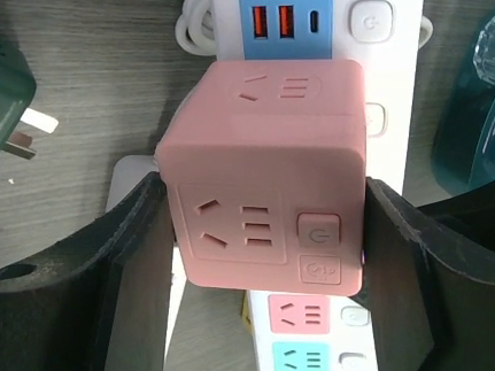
Input: As seen in the frame, should the white power strip located at [315, 342] be carried up or down to reach the pink adapter located at [261, 153]?
Output: up
Input: Is the pink adapter located at [261, 153] narrow enough to fit in the gripper, which opens to 1 inch? Answer yes or no.
Output: no
Input: versus the pink adapter located at [261, 153], is the white power strip located at [315, 342] farther or closer in camera depth?
Output: farther
